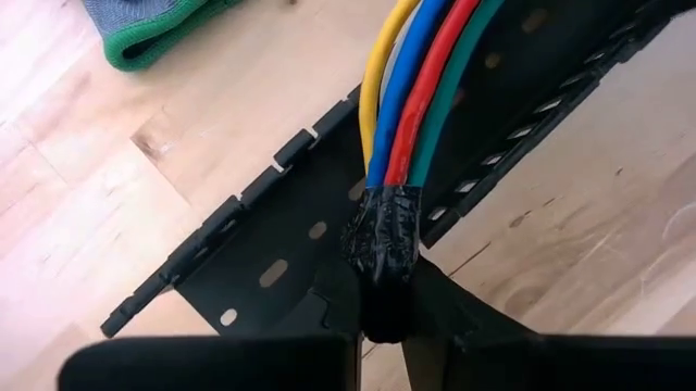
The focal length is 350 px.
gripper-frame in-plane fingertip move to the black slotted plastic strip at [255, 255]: Left: 5.3 centimeters and down: 2.2 centimeters.
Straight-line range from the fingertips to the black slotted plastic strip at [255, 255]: 7.2 centimeters.
